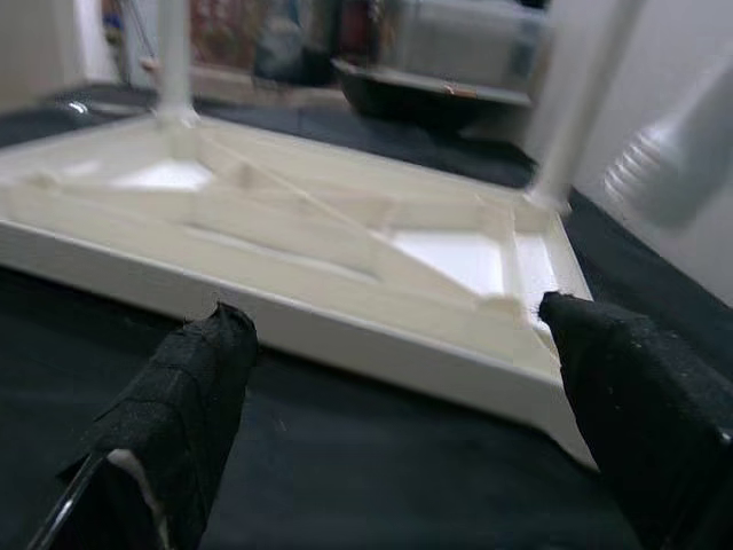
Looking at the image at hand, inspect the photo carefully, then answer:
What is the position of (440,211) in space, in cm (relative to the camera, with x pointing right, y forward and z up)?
(6.5, 46.6, 6.4)

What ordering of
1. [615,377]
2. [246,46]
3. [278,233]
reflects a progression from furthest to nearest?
1. [246,46]
2. [278,233]
3. [615,377]

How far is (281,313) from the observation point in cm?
25.5

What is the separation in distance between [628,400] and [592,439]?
14 mm

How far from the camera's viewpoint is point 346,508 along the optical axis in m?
0.20

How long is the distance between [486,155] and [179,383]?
816 mm

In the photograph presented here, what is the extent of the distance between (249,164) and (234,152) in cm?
3.8

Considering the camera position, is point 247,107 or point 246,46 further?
point 246,46

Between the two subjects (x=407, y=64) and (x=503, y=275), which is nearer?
(x=503, y=275)

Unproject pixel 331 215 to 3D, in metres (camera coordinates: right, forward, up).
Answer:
(-0.035, 0.390, 0.050)

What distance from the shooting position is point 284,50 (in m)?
1.08

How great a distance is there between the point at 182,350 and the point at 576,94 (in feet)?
1.65

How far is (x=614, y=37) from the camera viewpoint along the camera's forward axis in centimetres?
43.2

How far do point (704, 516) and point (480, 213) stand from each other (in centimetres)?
44.0

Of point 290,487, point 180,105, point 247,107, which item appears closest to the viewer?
point 290,487

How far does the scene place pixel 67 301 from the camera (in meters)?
0.28

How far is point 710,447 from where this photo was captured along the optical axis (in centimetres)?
6.0

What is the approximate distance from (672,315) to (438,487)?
316 mm

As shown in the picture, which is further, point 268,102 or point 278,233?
point 268,102

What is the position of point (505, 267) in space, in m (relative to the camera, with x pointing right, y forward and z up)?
(0.117, 0.422, 0.008)

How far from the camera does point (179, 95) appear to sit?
56.0 centimetres

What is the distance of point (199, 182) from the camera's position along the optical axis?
1.563 feet

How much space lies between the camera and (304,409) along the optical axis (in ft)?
0.80
